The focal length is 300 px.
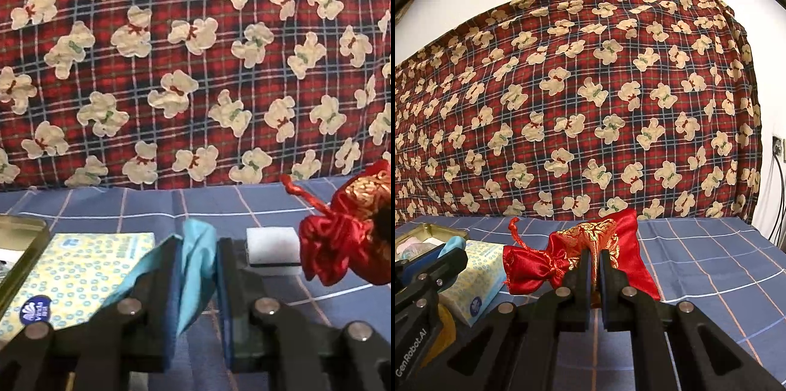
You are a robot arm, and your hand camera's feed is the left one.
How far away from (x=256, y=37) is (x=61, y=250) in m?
0.40

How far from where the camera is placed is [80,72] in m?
0.39

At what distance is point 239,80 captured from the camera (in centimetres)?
44.6

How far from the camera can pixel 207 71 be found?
16.72 inches

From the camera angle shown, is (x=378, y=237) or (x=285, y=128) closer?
(x=378, y=237)

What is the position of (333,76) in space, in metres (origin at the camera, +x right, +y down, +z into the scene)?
(0.246, -0.208, 0.465)

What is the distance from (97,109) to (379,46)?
20.39 inches

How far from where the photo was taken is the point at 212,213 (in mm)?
407

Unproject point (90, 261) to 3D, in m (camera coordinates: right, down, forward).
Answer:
(-0.077, 0.049, 0.208)

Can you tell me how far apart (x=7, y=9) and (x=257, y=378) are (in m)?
0.53

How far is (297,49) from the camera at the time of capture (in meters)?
0.44

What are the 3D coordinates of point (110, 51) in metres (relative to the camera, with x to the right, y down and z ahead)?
(-0.122, -0.203, 0.382)

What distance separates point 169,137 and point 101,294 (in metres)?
0.32

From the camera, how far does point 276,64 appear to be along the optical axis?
0.45 m

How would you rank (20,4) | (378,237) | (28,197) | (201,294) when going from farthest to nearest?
(28,197)
(20,4)
(378,237)
(201,294)

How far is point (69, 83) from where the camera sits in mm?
390

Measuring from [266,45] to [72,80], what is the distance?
0.30 metres

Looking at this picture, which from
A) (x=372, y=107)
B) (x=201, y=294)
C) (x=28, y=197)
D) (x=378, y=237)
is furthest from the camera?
(x=372, y=107)

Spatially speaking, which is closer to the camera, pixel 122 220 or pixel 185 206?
pixel 122 220

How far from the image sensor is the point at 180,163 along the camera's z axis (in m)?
0.49

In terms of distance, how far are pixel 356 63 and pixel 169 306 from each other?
0.55 meters

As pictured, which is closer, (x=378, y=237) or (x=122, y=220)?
(x=378, y=237)

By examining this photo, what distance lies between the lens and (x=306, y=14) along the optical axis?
0.42 m
